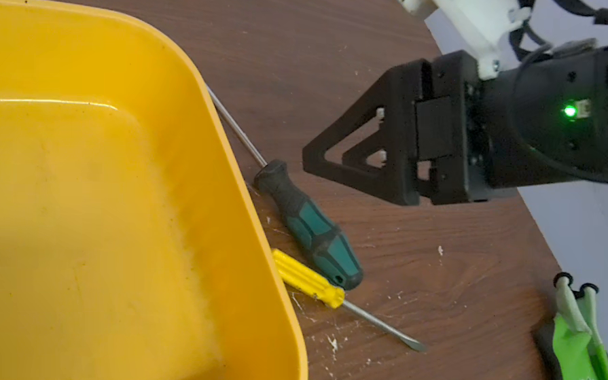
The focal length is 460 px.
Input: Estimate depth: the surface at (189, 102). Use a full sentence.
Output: The surface at (189, 102) appears at a camera distance of 281 millimetres.
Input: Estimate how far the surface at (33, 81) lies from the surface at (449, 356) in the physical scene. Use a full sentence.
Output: The vector from the surface at (449, 356) to the surface at (33, 81) has a length of 384 millimetres.
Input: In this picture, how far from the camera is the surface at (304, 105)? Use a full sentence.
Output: The surface at (304, 105) is at a depth of 464 millimetres.
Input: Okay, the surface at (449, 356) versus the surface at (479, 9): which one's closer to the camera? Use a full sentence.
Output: Comparing the surface at (449, 356) and the surface at (479, 9), the smaller distance from the camera belongs to the surface at (479, 9).
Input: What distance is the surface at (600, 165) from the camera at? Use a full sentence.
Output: In camera coordinates, the surface at (600, 165) has a depth of 228 millimetres.
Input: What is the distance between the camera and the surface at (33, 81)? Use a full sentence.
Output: The scene depth at the surface at (33, 81) is 269 millimetres.
